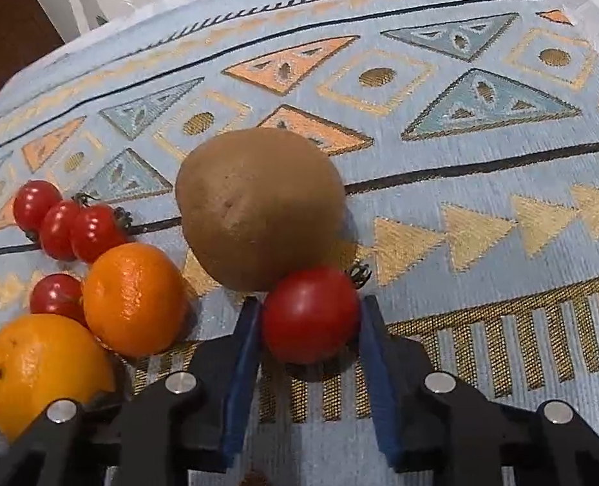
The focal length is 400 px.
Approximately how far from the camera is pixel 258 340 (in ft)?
0.363

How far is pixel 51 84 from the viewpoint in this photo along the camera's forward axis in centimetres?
34.1

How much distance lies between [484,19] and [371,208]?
14.8 cm

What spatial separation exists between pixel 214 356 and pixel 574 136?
16.2 cm

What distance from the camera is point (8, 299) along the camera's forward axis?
0.186 m

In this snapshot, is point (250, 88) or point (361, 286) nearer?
point (361, 286)

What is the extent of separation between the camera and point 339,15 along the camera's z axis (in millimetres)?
227

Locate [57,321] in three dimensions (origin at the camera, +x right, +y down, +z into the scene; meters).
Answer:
(-0.086, 0.029, 0.121)

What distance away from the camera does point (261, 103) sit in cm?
20.2

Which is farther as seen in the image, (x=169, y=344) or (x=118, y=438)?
(x=169, y=344)

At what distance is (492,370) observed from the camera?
0.107m

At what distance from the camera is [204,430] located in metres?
0.072

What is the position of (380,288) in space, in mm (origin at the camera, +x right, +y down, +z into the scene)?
(27, 16, 134)

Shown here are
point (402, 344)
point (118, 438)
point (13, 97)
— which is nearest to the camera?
point (118, 438)

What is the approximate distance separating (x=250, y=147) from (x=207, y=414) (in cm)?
8.0

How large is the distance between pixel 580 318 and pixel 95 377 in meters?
0.160

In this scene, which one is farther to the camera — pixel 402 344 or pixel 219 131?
pixel 219 131

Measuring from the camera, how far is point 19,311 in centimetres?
17.9

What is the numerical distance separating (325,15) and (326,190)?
0.174 meters

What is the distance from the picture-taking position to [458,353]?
11.3 cm

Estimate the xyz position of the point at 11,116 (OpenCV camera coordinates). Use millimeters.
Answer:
(-316, -130, 334)

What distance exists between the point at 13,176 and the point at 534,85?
36.1 cm

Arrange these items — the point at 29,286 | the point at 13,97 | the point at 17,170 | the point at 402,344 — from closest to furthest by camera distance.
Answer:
the point at 402,344 → the point at 29,286 → the point at 17,170 → the point at 13,97
